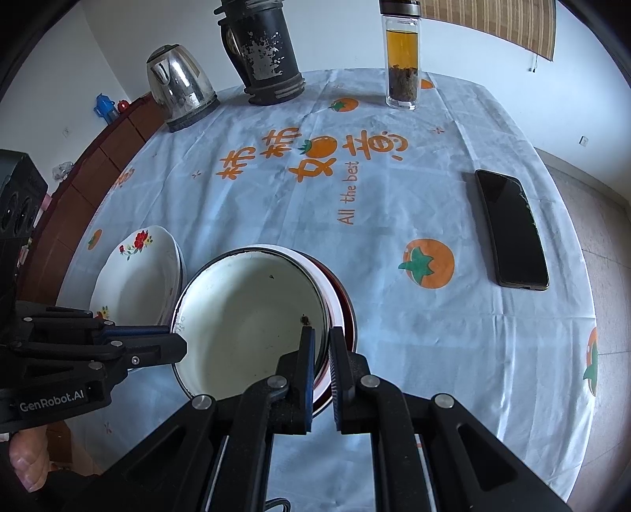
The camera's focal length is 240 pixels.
Prompt: How do pixel column 216, row 96 and pixel column 351, row 472 compare, which is closer to the camera?
Response: pixel column 351, row 472

Prompt: Can you tell how far pixel column 508, row 160 is from the camera? Report lengths in millimetres.
Response: ~260 mm

Prompt: distance camera pixel column 477, row 208
Report lengths in millimetres.
Response: ~232 mm

